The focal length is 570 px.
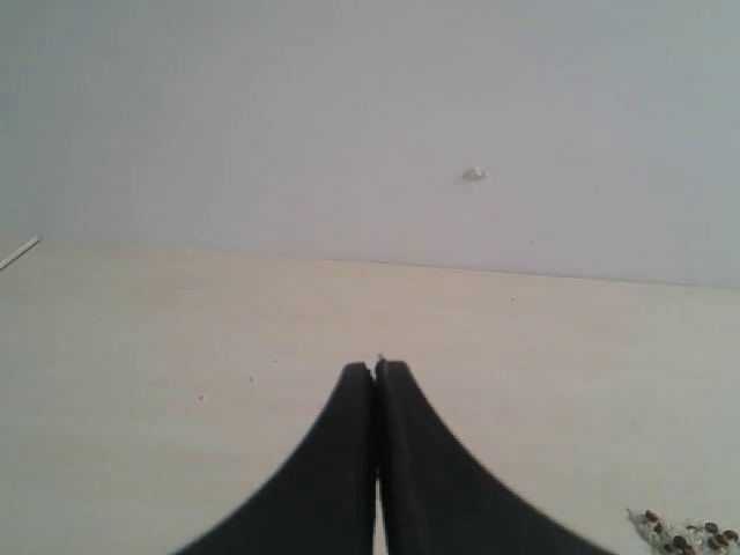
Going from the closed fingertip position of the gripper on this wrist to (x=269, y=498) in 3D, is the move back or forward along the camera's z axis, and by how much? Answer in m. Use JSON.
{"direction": "back", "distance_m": 0.049}

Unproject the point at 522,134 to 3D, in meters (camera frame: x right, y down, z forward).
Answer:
(0.174, -0.132, 0.644)

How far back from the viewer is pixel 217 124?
0.646 meters

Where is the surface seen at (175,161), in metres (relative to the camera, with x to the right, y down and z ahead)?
(-0.225, -0.106, 0.668)

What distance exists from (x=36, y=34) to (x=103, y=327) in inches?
12.77

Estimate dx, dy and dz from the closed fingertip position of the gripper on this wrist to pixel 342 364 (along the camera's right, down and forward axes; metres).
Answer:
(-0.024, 0.069, 0.389)

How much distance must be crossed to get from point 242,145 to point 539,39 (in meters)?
0.343

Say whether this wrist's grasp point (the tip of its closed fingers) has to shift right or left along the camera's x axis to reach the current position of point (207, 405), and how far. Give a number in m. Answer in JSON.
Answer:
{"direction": "left", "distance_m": 0.127}

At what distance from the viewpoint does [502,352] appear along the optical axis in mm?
548

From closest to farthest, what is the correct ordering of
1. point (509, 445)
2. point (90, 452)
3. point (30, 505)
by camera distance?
point (30, 505) → point (90, 452) → point (509, 445)

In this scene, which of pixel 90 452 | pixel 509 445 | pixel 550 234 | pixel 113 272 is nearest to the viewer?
pixel 90 452

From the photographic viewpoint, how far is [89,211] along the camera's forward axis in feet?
2.296

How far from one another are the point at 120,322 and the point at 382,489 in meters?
0.508

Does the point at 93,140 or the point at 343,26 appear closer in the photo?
the point at 343,26

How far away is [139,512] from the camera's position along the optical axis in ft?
1.156

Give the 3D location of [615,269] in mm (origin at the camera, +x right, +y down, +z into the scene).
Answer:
(311, 23, 719)

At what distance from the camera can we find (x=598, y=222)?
2.265ft

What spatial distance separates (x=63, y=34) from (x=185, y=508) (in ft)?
1.658

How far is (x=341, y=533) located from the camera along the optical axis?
0.062 m

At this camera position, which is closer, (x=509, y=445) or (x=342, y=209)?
(x=509, y=445)

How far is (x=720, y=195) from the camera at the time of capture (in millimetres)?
671

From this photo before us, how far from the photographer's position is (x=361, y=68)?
2.013 feet

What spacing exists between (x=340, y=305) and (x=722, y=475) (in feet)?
1.183

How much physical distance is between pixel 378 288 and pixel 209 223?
0.745ft

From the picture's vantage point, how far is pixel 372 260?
2.366 ft

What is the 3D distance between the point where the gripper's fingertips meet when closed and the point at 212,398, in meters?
0.368
